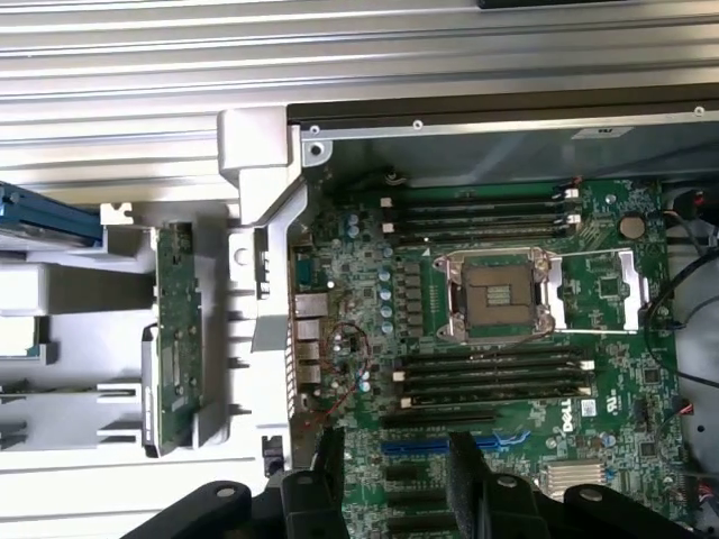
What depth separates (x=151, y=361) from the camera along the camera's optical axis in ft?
0.967

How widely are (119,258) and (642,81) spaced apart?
47.9 cm

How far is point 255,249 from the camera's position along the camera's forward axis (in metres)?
0.226

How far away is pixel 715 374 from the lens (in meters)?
0.361

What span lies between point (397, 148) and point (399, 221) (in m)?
0.120

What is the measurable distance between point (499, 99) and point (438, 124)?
0.107 ft

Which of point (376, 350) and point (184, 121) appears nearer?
point (376, 350)

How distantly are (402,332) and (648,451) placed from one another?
0.220 m

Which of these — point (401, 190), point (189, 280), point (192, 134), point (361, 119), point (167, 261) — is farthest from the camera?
point (192, 134)

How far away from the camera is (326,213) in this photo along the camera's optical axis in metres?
0.363

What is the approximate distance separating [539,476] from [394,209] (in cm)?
24.4

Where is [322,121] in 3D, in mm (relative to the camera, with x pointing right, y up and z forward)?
(-17, 74, 213)

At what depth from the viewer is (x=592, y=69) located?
39.2 cm

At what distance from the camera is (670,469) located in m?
0.350

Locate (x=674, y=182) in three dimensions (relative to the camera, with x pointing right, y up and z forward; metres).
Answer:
(0.264, 0.077, 0.365)

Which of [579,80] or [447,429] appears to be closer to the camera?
[447,429]

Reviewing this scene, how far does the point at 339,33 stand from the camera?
0.390 m

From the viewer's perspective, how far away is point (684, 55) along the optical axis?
391mm

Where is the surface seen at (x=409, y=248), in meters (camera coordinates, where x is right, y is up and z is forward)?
(0.041, 0.021, 0.362)

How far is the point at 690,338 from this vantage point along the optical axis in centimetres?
36.3

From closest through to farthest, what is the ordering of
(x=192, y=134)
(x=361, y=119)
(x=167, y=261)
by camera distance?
(x=361, y=119), (x=167, y=261), (x=192, y=134)

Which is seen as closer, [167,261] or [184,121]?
[167,261]

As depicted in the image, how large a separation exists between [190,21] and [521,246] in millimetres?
348
